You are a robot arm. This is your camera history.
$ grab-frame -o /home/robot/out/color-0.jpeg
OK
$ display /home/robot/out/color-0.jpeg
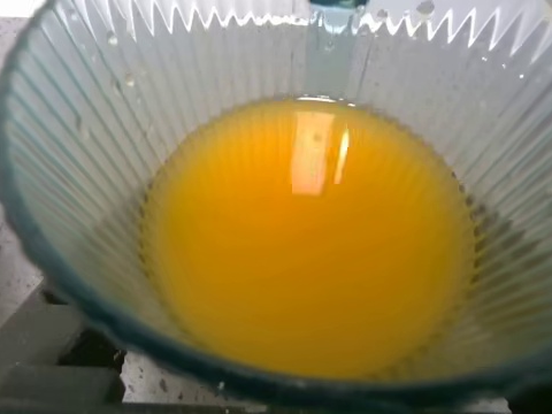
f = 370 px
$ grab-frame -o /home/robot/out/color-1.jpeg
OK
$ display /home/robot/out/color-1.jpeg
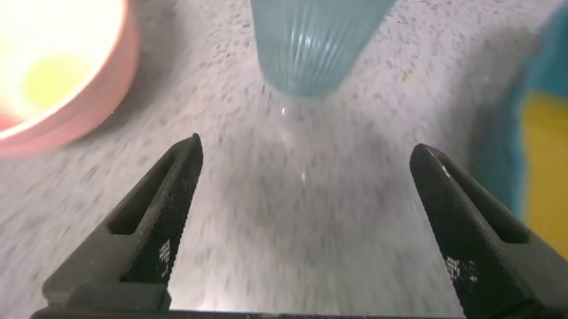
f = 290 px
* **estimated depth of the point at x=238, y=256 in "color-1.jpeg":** 18.9 cm
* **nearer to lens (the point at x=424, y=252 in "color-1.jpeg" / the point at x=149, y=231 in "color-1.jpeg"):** The point at x=149, y=231 in "color-1.jpeg"
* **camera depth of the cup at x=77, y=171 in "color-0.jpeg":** 9.4 cm
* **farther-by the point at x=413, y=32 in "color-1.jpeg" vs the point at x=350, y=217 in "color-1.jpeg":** 4.3 cm
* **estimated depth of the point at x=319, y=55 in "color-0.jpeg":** 13.9 cm
